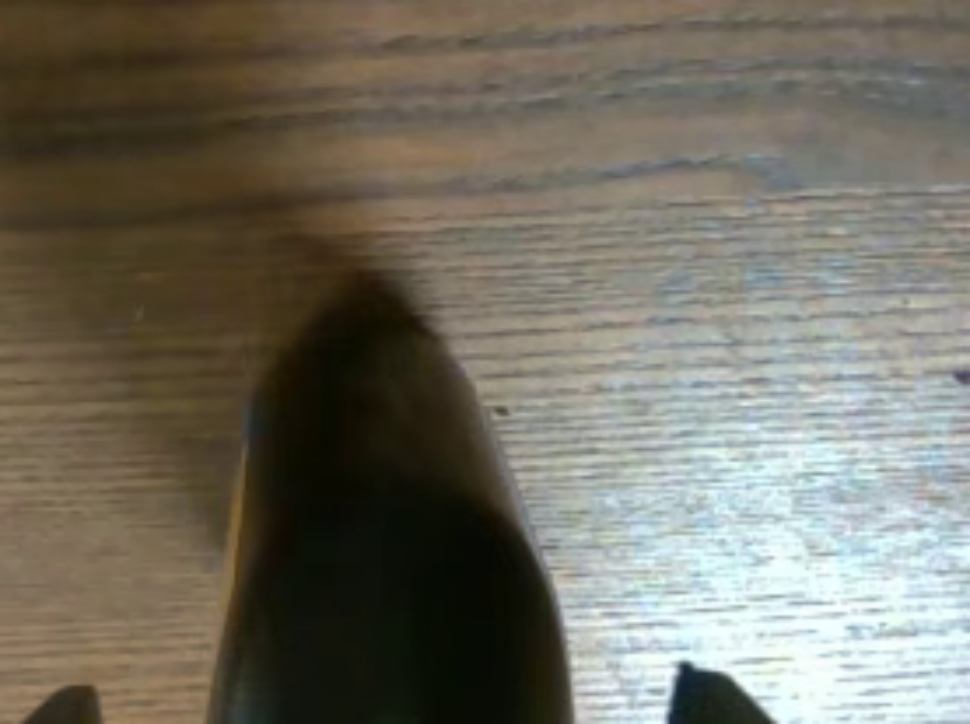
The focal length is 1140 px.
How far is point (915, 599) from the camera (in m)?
0.17
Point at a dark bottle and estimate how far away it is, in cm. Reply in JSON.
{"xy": [390, 722], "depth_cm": 8.4}
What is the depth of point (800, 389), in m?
0.16
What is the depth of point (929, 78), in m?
0.15
